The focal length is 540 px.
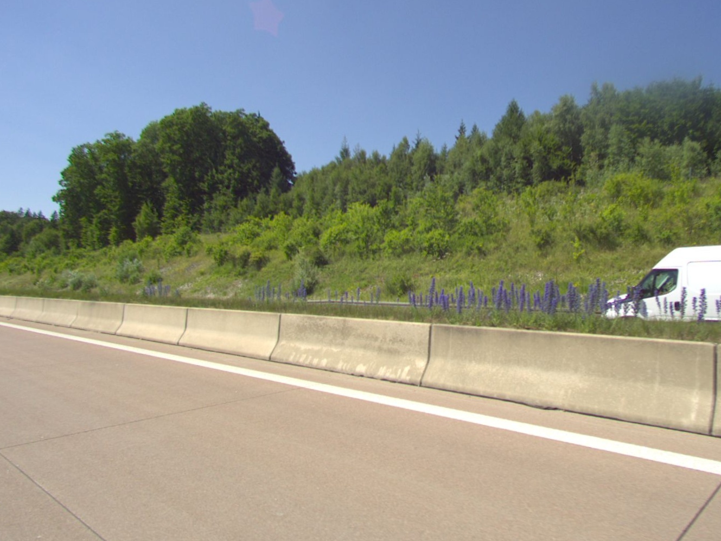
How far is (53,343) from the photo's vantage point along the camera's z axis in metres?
13.5

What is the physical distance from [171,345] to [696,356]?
1064cm

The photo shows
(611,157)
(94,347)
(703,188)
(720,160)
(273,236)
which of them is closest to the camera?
(94,347)

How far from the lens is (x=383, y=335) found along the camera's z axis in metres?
7.99

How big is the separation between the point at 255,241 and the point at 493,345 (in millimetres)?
64893

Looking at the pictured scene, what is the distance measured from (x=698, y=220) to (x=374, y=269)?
2476cm

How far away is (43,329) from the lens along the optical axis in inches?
696

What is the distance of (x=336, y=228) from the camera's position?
2246 inches

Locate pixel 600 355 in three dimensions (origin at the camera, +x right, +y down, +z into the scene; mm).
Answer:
(2619, 896, 5703)

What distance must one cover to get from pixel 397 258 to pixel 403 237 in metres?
2.10

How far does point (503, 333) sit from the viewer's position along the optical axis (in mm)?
6520

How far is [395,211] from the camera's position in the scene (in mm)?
59818

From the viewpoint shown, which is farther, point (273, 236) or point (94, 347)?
point (273, 236)

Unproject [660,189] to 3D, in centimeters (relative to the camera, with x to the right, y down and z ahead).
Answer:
(2287, -602, 3947)

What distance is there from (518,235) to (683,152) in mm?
21458

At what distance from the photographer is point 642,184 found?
38.5m

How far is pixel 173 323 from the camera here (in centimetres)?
1279

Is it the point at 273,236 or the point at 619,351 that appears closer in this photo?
the point at 619,351

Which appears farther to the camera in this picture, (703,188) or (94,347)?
(703,188)

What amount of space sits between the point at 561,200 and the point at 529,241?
8550 millimetres

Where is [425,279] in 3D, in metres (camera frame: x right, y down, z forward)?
(5.00, 0.63, 41.24)

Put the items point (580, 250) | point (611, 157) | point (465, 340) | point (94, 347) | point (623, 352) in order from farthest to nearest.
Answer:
point (611, 157), point (580, 250), point (94, 347), point (465, 340), point (623, 352)

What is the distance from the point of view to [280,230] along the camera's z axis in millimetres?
65942
